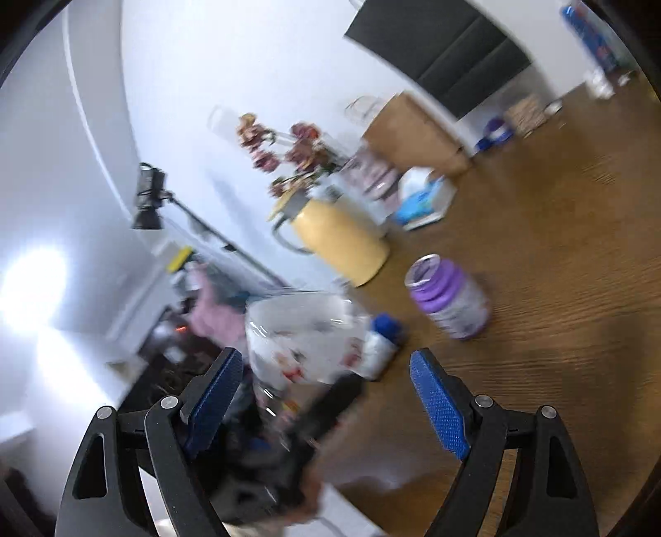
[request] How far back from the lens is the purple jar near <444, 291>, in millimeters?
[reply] Its depth is about 231 mm.
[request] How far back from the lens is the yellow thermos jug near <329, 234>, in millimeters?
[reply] Its depth is about 613 mm.
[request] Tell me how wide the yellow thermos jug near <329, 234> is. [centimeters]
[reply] 13.0 cm, roughly.
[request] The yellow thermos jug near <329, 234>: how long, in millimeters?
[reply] 313 mm.
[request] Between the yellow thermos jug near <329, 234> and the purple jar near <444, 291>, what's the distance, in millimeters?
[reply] That's roughly 417 mm.
